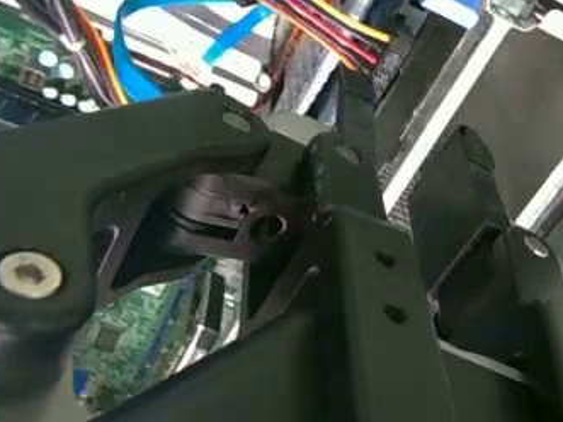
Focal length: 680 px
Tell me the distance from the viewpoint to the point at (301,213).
Depth: 11.7 cm.
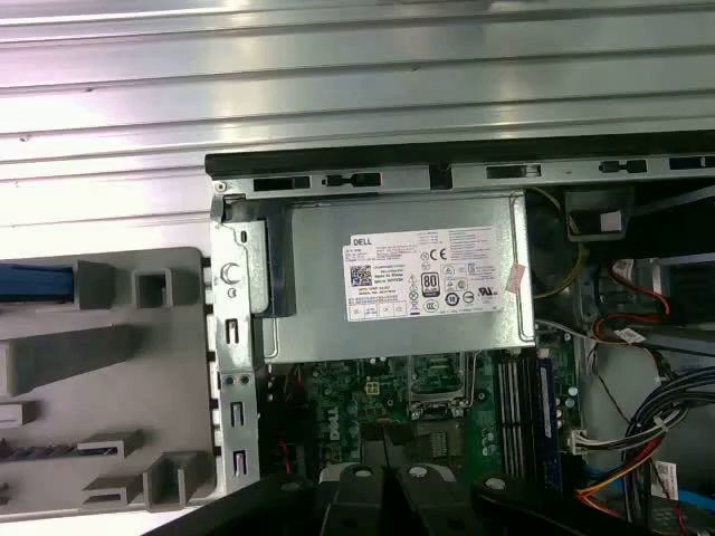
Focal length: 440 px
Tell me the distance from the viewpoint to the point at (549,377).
Depth: 33.8 cm.
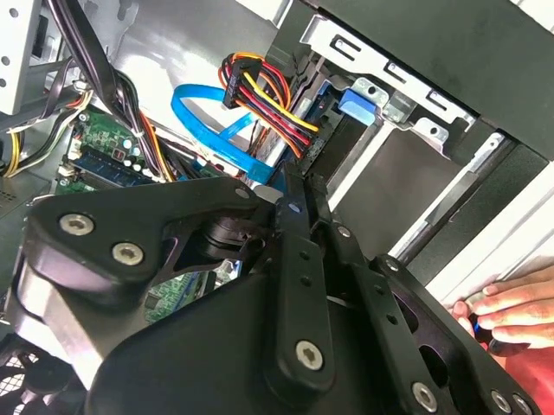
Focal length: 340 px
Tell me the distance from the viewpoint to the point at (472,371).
Depth: 8.7 cm.
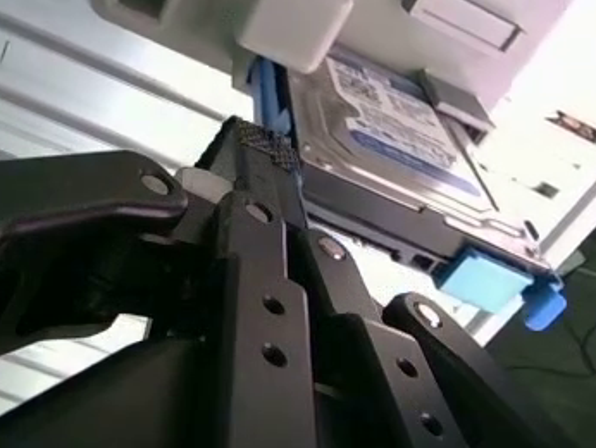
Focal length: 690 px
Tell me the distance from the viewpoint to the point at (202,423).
Depth: 7.6 cm.
